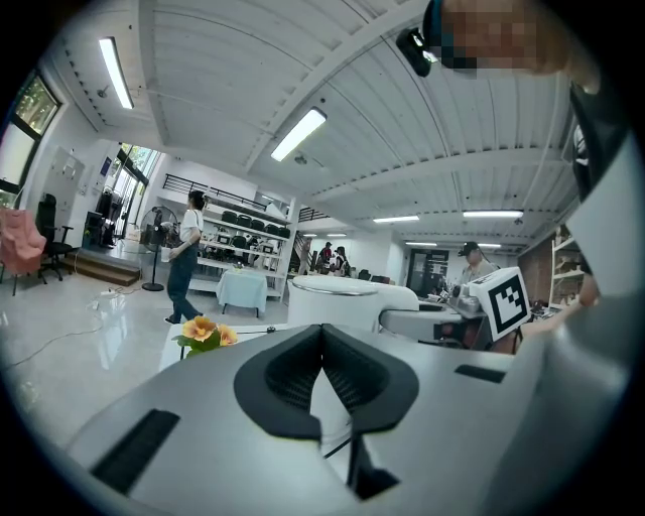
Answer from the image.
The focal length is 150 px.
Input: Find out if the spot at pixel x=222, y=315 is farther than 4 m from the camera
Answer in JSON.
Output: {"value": false}
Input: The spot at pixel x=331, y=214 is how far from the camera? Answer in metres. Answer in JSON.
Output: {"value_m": 4.48}
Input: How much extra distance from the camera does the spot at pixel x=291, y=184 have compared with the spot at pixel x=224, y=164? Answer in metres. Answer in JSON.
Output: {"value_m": 0.97}
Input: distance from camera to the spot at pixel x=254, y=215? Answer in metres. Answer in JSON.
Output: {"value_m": 3.13}
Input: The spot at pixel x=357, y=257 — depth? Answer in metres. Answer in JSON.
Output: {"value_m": 5.27}
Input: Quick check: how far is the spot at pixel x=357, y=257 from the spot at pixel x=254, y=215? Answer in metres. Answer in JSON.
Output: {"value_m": 3.61}
